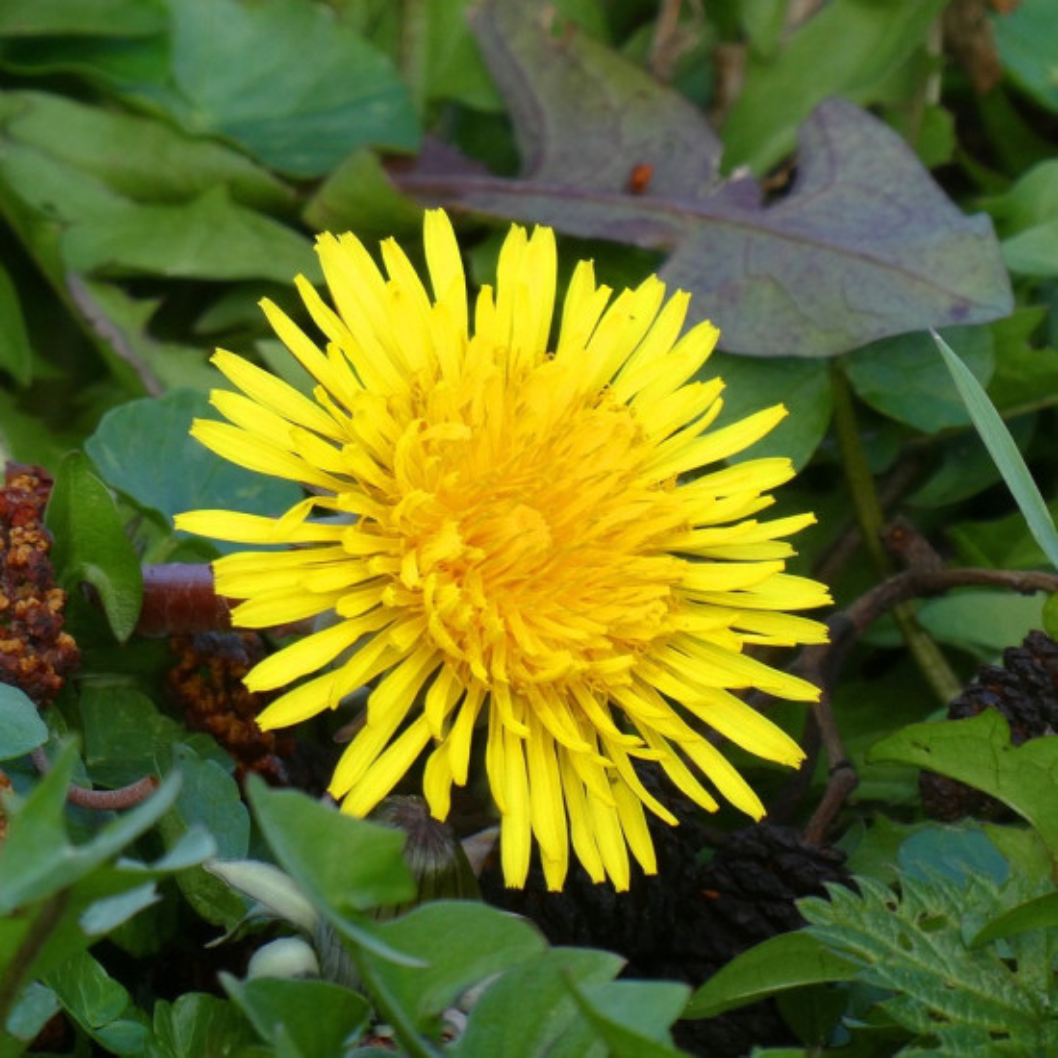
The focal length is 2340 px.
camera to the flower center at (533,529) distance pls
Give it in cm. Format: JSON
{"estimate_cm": 13.2}
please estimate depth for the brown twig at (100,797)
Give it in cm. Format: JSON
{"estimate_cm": 13.0}
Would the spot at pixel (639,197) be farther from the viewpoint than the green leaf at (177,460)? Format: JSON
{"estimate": true}
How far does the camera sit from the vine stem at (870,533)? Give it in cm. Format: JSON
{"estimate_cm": 17.0}
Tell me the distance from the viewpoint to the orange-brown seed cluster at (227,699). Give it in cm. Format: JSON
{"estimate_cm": 14.2}
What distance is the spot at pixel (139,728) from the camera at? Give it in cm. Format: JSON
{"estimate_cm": 14.1}
